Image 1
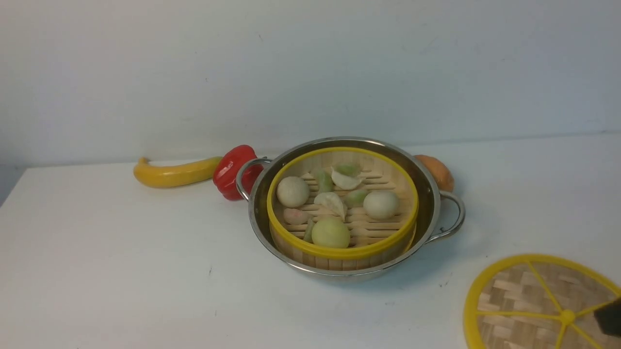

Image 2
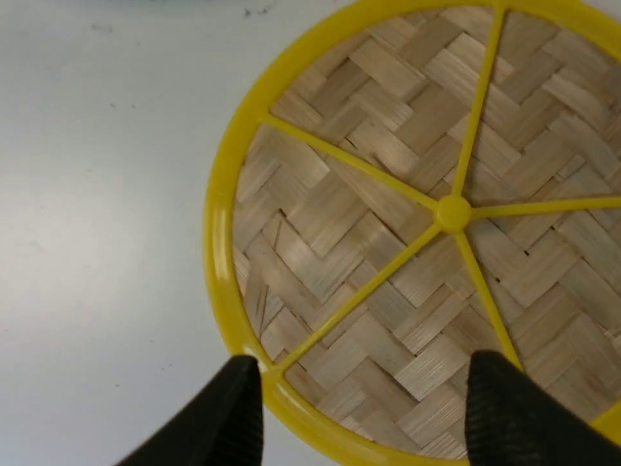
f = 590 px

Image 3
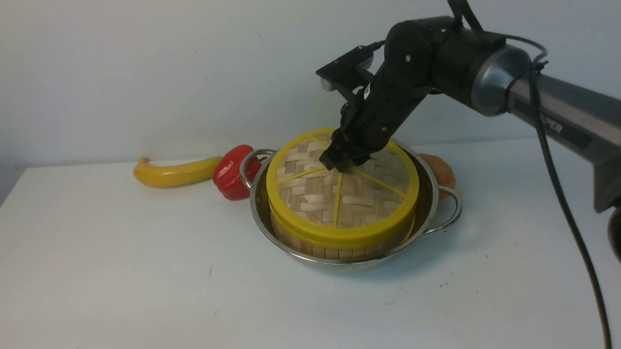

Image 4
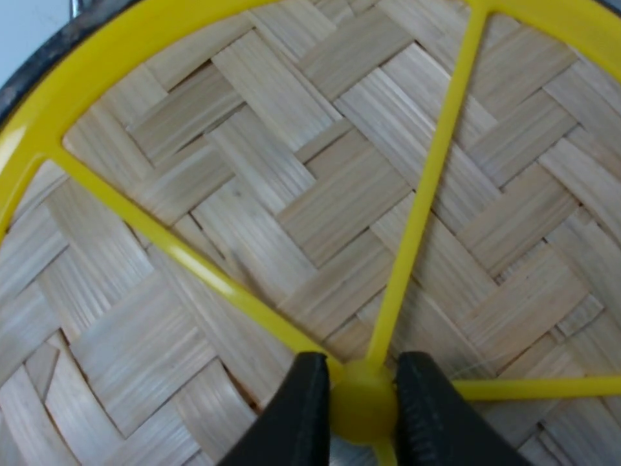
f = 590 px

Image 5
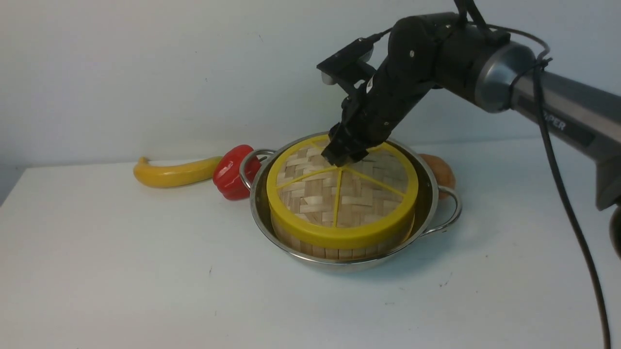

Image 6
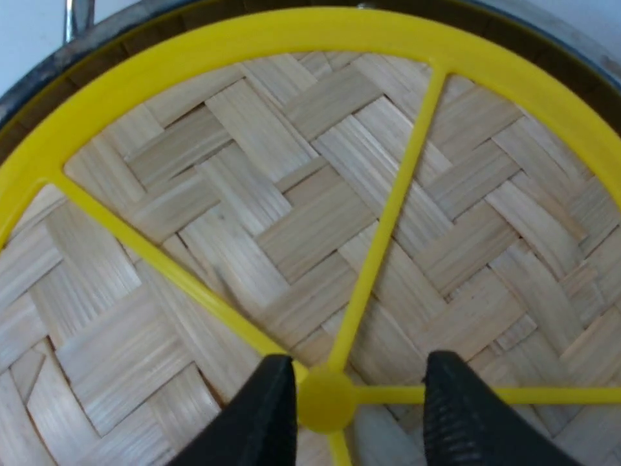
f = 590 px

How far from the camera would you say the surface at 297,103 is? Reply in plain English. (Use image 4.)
Looking through the camera, the surface at 297,103 is about 13.7 centimetres away.
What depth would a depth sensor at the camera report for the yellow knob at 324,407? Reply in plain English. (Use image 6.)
The distance from the camera to the yellow knob at 324,407 is 14.2 centimetres.
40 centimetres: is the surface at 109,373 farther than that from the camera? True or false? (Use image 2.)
false
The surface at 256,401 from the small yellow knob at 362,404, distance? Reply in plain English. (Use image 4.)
The estimated distance from the small yellow knob at 362,404 to the surface at 256,401 is 2.8 centimetres.
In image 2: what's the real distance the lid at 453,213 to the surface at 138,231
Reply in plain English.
The Euclidean distance from the lid at 453,213 to the surface at 138,231 measures 15.5 centimetres.
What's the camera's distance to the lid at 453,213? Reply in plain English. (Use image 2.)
The lid at 453,213 appears at a camera distance of 23.7 centimetres.
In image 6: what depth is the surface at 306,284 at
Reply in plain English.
Measured from the camera, the surface at 306,284 is 16.1 centimetres away.
